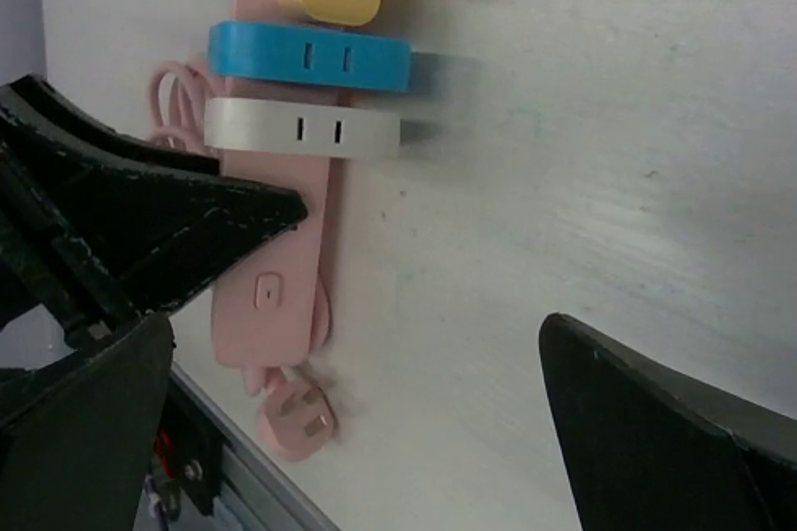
Q: After turning the picture upside down, would the white plug at [237, 124] end up nearer the bottom edge than the pink plug at [294, 415]?
A: Yes
Q: With +z pointing forward from the camera, does the white plug at [237, 124] have the greater z coordinate compared with the pink plug at [294, 415]?
A: No
